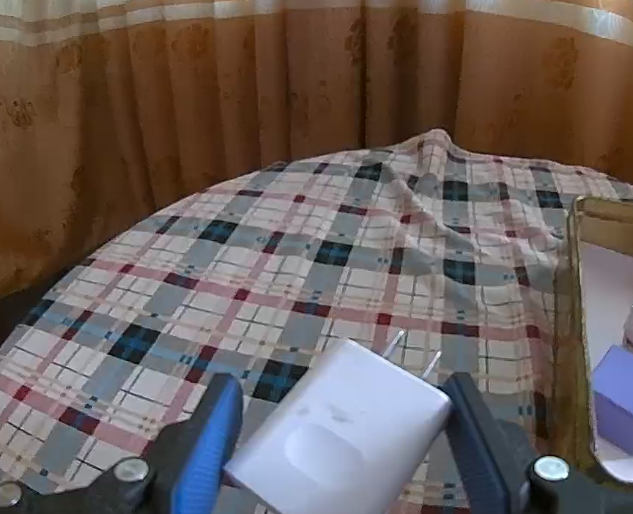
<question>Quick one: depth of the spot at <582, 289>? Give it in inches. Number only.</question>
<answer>6.5</answer>
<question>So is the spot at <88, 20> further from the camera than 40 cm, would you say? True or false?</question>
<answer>true</answer>
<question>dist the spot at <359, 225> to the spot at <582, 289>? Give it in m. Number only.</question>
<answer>0.169</answer>
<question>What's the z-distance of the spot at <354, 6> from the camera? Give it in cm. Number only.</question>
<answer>57.8</answer>
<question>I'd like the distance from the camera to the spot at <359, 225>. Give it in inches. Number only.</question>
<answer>12.2</answer>
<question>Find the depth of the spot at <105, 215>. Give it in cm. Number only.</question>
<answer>120.0</answer>
